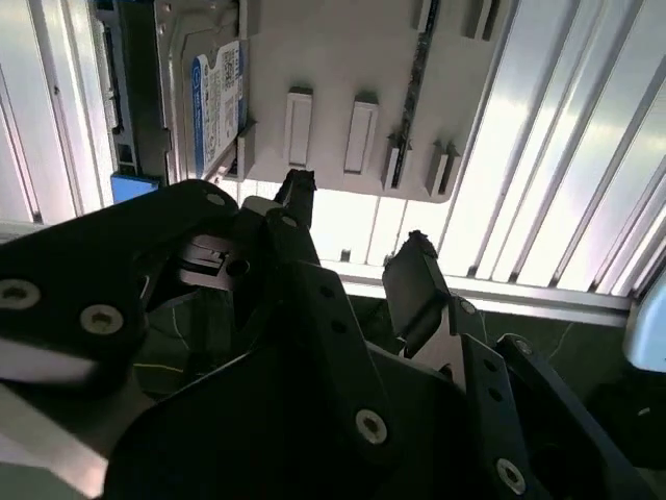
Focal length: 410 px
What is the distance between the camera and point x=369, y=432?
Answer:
2.5 inches
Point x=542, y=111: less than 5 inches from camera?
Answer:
nope
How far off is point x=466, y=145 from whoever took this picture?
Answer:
12.5 inches
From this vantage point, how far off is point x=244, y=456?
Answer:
2.4 inches
